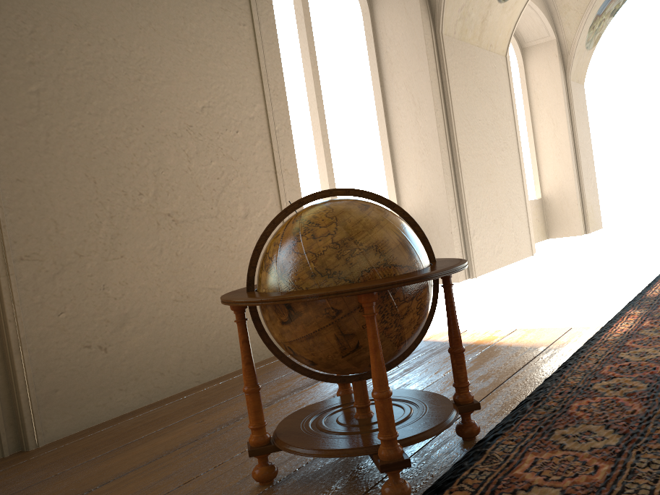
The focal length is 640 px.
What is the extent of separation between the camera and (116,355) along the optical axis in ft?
17.0

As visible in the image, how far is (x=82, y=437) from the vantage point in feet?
15.3

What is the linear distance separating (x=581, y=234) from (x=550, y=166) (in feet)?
6.59

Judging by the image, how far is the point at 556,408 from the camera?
364 centimetres

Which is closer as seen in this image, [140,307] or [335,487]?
[335,487]

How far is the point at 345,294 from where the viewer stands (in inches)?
106

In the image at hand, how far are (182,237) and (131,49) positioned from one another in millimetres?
1683

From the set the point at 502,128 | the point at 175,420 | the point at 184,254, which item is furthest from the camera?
the point at 502,128

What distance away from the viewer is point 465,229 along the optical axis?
10.9 meters

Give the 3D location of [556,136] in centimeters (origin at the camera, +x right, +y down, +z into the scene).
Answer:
(606, -296, 1704)

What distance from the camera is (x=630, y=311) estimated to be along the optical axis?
6006mm

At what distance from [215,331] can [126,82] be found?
2.35 meters

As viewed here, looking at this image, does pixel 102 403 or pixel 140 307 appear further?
pixel 140 307

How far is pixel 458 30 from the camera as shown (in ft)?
37.0

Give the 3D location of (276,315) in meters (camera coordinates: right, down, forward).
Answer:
(-0.25, 0.32, 3.06)

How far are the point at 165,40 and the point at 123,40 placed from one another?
1.58 ft

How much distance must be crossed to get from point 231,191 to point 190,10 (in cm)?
177

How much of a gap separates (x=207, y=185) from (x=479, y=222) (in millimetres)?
6409

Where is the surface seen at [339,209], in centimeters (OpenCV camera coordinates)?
(5, -18, 310)

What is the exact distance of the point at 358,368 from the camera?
10.2 feet

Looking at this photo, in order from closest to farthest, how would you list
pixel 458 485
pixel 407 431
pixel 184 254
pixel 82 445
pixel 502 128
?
pixel 458 485, pixel 407 431, pixel 82 445, pixel 184 254, pixel 502 128

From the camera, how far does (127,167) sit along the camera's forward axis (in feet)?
17.9

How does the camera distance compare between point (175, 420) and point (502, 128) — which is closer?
point (175, 420)
